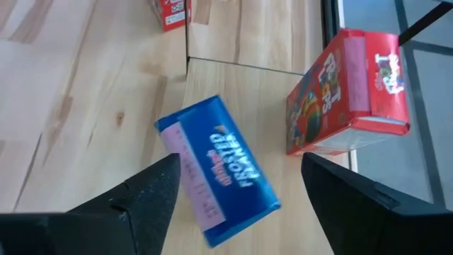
Please estimate how far the red cereal box at x=350, y=92 lies ahead of the gripper tips along its pointing axis.
~2 inches
am i left of the blue cereal box at x=216, y=170
Write 1 for yes and 0 for no.
0
Should you shift left or right to be lined up with the red cereal box at x=350, y=92?
Right
Determine, in the wrist camera frame, whether the TCP must shift up or down to point straight at the red cereal box at x=350, y=92.
Up
